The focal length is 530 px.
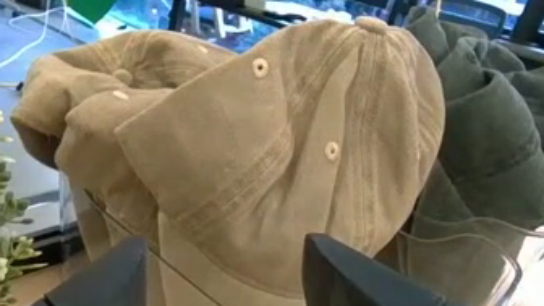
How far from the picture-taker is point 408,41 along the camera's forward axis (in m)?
0.28

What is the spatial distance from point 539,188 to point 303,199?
209 millimetres

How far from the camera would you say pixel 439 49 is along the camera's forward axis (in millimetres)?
397

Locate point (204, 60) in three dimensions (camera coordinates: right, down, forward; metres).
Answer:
(-0.052, -0.070, 0.398)

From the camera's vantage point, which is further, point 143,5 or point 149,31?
point 143,5

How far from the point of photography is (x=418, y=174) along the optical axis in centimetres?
28.5

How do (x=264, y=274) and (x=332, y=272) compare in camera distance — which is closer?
(x=332, y=272)

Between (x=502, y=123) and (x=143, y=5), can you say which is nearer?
(x=502, y=123)

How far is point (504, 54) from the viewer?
1.362ft

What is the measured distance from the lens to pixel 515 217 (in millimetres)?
377

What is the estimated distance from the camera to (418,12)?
41.0 cm

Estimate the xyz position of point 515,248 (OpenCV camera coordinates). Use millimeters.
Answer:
(160, 65, 382)

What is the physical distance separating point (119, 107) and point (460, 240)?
9.65 inches

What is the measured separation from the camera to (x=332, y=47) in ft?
0.82

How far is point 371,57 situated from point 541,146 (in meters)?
0.20

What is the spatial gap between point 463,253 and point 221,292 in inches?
7.62

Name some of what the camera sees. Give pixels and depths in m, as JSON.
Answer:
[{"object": "tan caps", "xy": [269, 182], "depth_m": 0.231}]

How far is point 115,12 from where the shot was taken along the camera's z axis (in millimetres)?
4237
